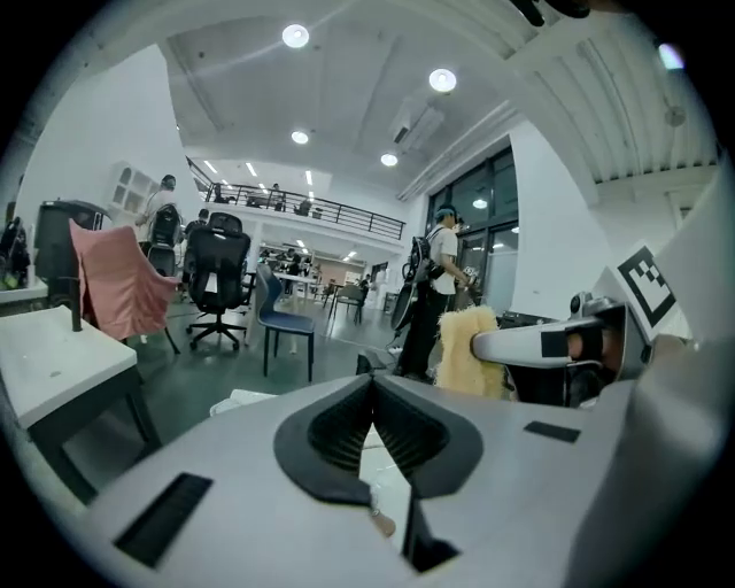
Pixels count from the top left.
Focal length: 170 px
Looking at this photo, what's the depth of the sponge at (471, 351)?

Somewhere near 13.2cm.

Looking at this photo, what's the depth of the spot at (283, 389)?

Somewhere near 100.6cm.

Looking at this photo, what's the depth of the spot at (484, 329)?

Somewhere near 14.5cm.

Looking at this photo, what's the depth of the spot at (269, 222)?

Somewhere near 460.9cm.

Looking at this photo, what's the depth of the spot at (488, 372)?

Somewhere near 11.7cm.

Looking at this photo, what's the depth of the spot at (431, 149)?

Somewhere near 345.3cm.

